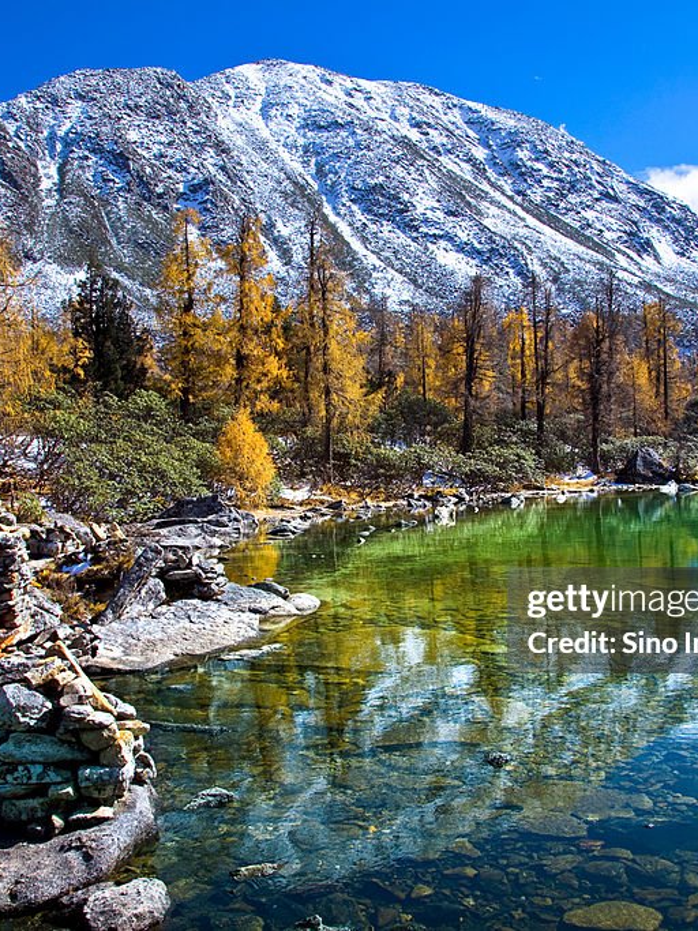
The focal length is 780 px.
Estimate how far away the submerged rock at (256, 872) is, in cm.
579.5
